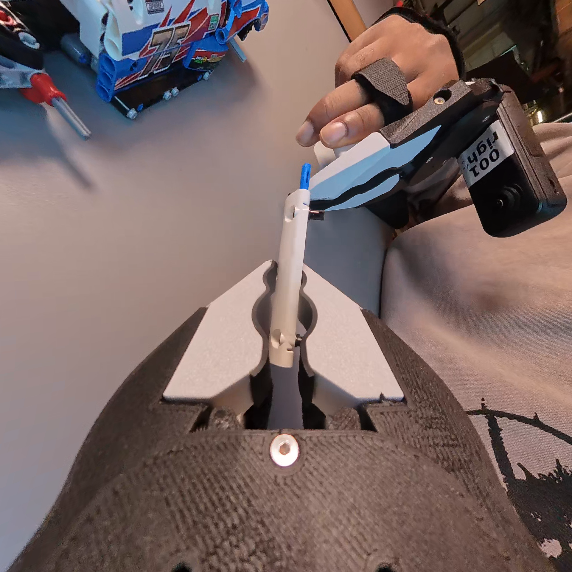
Q1. Find out if the point at 419,188 is farther than 20 centimetres from the camera
Reply YES or NO.
A1. YES

Q2. how far is it the point at 301,309 to the point at 423,136
Give it in centimetres. A rough figure will do.
A2. 14 centimetres

Q3. Compared with the point at 382,251, is the point at 447,332 closer to the camera? Reply YES or NO.
A3. YES

Q4. Of the point at 79,207 and the point at 398,515, which lies nearer to the camera?
A4. the point at 398,515

Q5. distance from camera to the point at 423,136 (centimetres)? A rough figure will do.
A5. 15 centimetres

Q6. What distance is the point at 301,309 from the camera at (centimetres)? A rough figure will do.
A6. 11 centimetres

